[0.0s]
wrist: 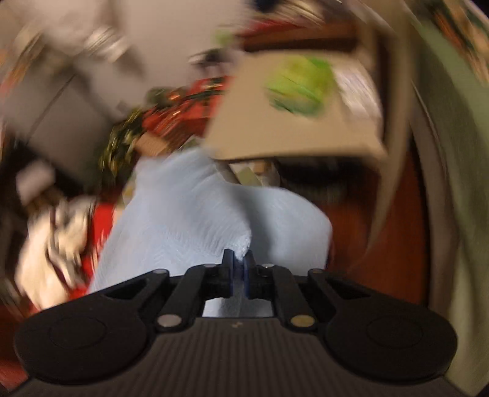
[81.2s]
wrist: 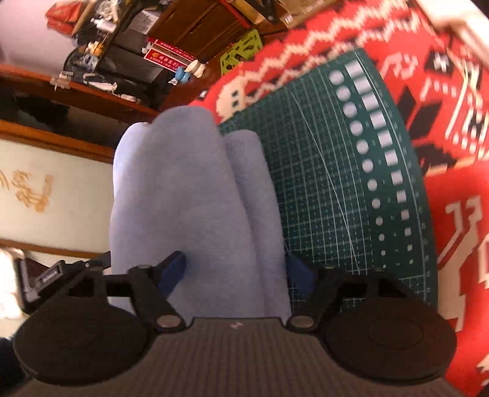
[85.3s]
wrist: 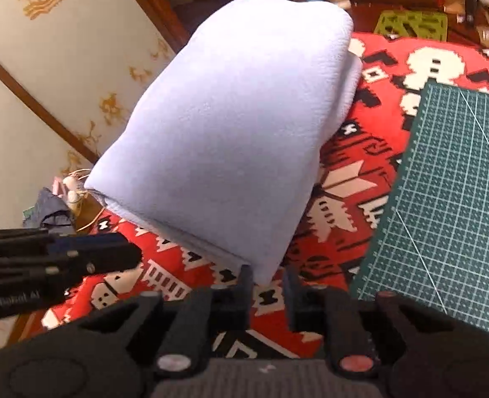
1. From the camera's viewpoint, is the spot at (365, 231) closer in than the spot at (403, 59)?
Yes
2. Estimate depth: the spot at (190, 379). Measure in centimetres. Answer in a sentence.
By my estimate, the spot at (190, 379) is 5.1 cm from the camera.
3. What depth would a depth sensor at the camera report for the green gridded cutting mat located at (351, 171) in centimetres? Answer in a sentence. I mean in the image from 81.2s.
The camera is separated from the green gridded cutting mat located at (351, 171) by 18.3 cm.
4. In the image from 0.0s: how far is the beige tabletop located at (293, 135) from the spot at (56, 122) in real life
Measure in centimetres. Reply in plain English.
Straight-line distance, the spot at (56, 122) to the beige tabletop located at (293, 135): 136.8 cm.
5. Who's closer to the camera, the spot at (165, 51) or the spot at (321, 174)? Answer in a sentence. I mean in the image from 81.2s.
Between the spot at (321, 174) and the spot at (165, 51), the nearer to the camera turns out to be the spot at (321, 174).
